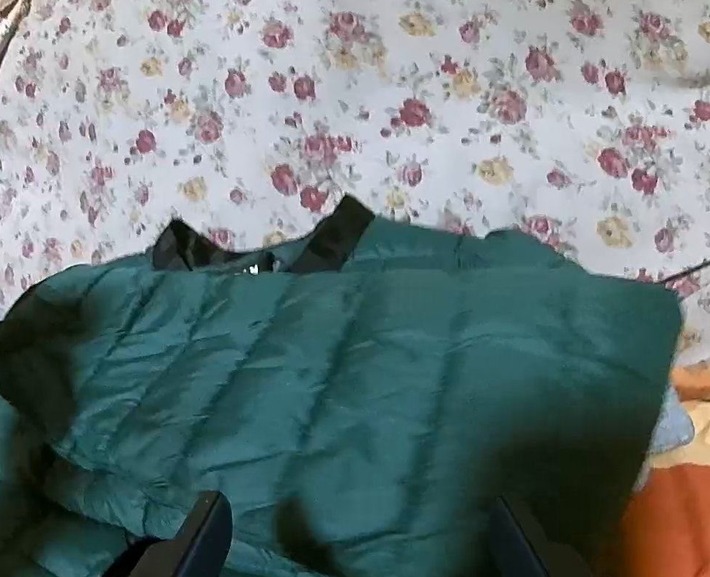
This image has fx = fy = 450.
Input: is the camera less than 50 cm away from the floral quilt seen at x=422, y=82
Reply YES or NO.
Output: YES
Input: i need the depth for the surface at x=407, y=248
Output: about 29.1 cm
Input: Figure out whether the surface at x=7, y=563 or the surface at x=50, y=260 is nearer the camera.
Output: the surface at x=7, y=563
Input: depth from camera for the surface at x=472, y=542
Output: about 11.6 cm
